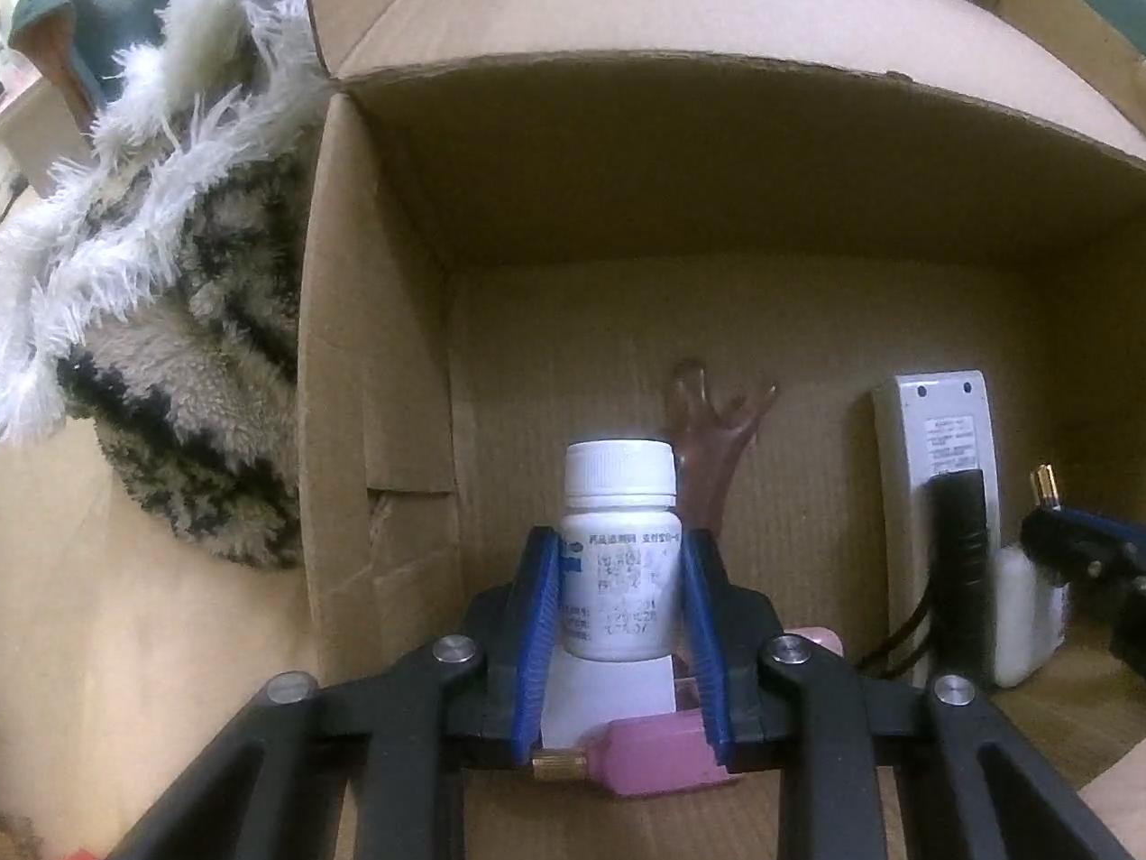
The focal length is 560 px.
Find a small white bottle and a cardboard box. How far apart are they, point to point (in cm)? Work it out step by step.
Small white bottle: at (618, 531), depth ≈ 11.0 cm
Cardboard box: at (774, 127), depth ≈ 12.1 cm
Gap in the image plane ≈ 10.0 cm
Depth gap = 12.1 − 11.0 = 1.1 cm
Straight-line distance = √(gap in the image plane² + depth gap²) = √(10.0² + 1.1²) = 10.1 cm
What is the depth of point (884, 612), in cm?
18.1
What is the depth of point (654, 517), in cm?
11.3
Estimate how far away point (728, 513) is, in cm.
18.6
